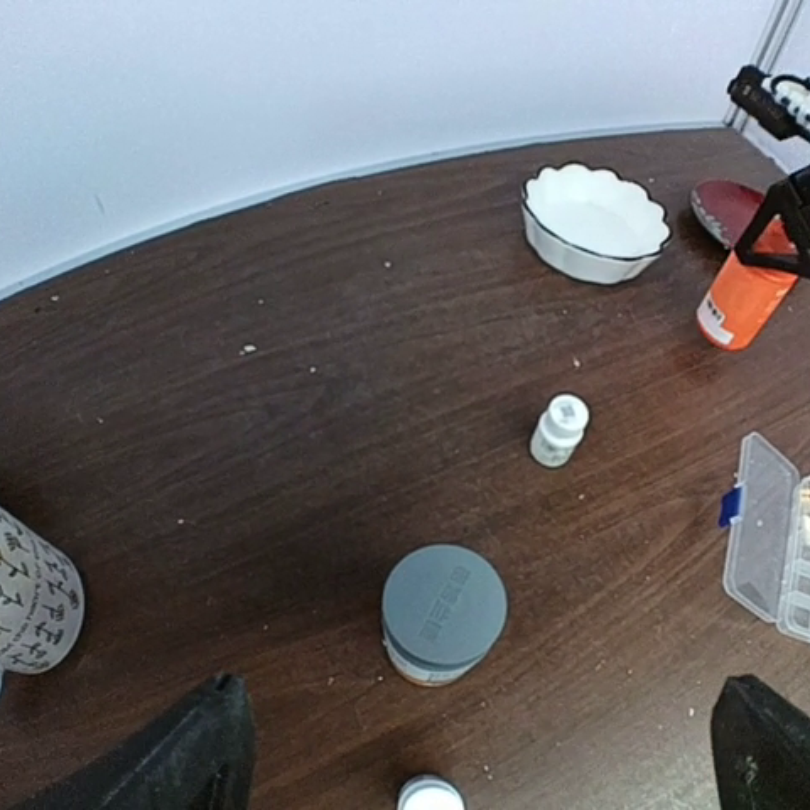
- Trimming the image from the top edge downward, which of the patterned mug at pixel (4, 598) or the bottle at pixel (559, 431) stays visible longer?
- the patterned mug
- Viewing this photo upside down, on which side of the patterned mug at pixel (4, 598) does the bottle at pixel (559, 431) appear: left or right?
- left
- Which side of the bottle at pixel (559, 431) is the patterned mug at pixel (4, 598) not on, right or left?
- right
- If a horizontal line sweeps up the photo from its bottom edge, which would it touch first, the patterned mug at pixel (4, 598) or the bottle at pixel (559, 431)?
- the patterned mug
